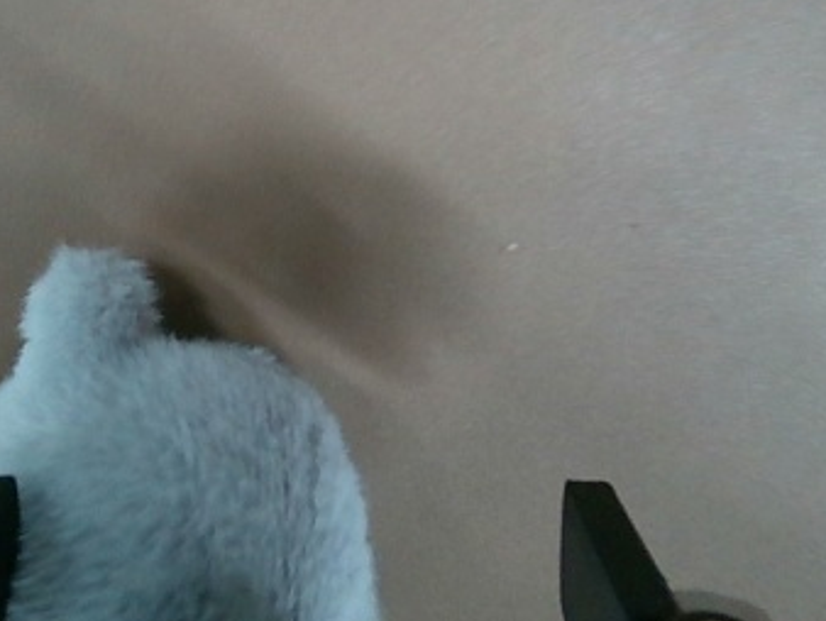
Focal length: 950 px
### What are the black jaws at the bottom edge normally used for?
Gripping objects.

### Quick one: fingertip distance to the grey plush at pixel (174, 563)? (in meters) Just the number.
0.029

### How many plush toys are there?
There is one plush toy.

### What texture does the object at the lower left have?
It has a soft, fuzzy, fur-like texture.

